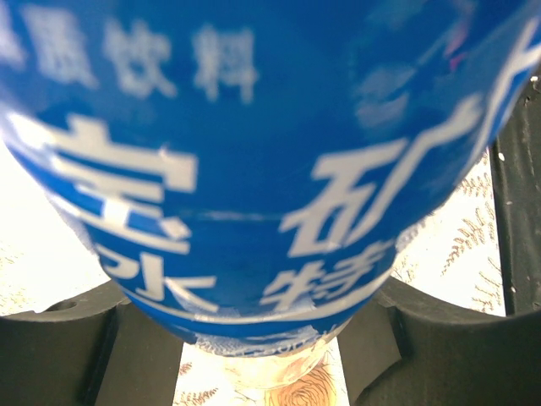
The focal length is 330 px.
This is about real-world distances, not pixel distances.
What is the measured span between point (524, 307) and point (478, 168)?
3.18 inches

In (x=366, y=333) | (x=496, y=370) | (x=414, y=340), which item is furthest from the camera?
(x=366, y=333)

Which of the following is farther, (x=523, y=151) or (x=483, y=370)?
(x=523, y=151)

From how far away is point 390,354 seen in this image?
3.00 inches

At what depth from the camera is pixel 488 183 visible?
0.605 feet

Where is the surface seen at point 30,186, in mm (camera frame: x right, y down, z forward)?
(-130, -11, 184)

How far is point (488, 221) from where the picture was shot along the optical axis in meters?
0.183

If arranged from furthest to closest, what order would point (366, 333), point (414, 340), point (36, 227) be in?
point (36, 227), point (366, 333), point (414, 340)

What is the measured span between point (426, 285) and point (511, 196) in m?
0.073

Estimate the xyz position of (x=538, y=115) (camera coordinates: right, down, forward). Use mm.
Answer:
(160, -53, 192)

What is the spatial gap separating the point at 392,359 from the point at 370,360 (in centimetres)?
1.7

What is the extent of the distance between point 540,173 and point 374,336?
0.175 meters

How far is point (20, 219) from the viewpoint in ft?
0.598

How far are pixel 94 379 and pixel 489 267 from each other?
0.194 metres

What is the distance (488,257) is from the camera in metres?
0.181

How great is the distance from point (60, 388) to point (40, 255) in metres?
0.149

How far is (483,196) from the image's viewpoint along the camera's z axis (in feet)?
0.604

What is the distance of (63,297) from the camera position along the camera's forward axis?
17.8cm

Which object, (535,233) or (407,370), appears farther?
(535,233)

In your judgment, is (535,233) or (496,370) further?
(535,233)

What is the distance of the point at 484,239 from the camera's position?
0.597 feet

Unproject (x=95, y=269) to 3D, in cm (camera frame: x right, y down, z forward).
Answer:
(-9.2, 3.5, 18.0)

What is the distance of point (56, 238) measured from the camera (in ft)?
0.595
